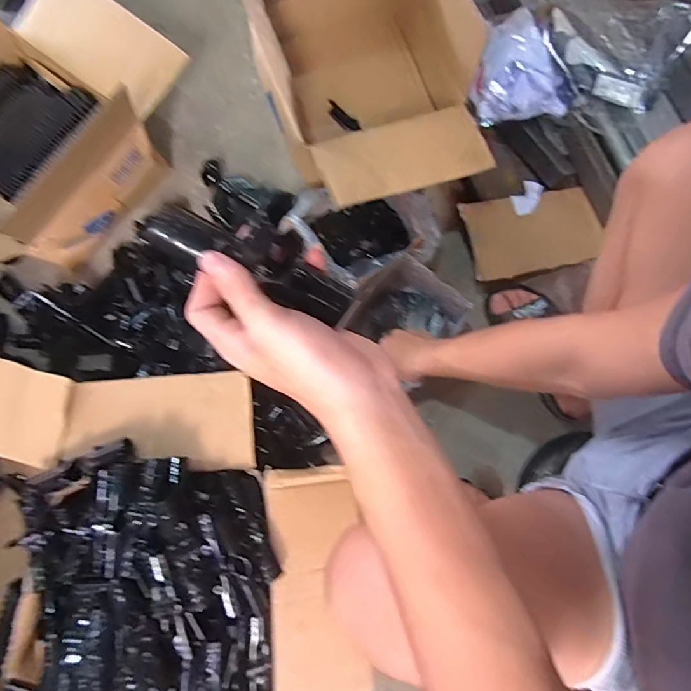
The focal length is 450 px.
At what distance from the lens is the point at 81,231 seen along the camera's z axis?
727 mm

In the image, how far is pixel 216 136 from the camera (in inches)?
34.01

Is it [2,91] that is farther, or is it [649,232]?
[2,91]

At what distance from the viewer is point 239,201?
2.673ft

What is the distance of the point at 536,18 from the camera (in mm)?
756

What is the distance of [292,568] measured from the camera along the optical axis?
591 mm

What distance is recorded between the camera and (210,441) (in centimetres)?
60.9

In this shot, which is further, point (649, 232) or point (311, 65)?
point (311, 65)

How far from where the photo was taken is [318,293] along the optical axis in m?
0.30

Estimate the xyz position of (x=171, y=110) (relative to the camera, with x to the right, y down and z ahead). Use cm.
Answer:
(-34.9, -47.3, 87.5)

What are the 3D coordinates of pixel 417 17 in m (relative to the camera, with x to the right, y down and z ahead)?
(0.131, -0.593, 0.796)

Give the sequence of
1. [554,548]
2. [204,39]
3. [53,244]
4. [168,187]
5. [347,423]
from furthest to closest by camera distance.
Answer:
[204,39], [168,187], [53,244], [554,548], [347,423]

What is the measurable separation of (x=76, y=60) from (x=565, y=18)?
2.732ft

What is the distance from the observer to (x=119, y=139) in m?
0.68

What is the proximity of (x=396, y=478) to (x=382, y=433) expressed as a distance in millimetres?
26

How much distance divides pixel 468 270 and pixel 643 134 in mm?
367

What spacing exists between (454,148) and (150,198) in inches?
20.85

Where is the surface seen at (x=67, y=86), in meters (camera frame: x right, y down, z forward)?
(-0.501, -0.467, 0.777)

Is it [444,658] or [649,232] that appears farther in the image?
[649,232]

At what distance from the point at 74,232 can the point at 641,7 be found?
1.00m

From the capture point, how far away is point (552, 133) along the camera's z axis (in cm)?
82.1

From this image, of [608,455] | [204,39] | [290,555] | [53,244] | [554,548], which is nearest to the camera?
[554,548]

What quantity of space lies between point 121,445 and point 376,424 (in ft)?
1.53
